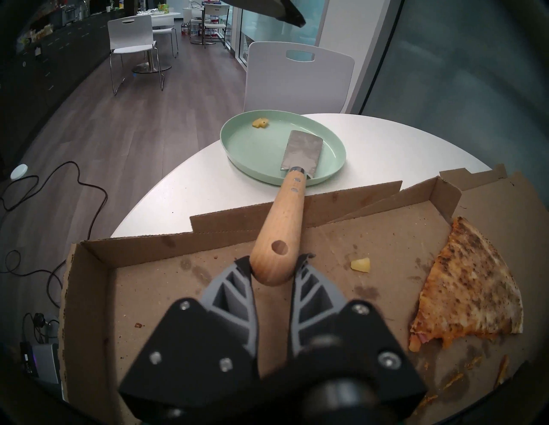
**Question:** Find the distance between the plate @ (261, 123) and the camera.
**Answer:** 343mm

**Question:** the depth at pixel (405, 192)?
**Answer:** 258mm

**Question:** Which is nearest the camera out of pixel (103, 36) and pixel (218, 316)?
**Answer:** pixel (218, 316)

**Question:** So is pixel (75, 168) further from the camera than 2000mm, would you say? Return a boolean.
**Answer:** false

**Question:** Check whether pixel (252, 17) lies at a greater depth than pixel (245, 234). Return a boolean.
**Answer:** true

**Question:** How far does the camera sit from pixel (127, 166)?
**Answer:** 1319mm

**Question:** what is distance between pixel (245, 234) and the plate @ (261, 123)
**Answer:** 223mm

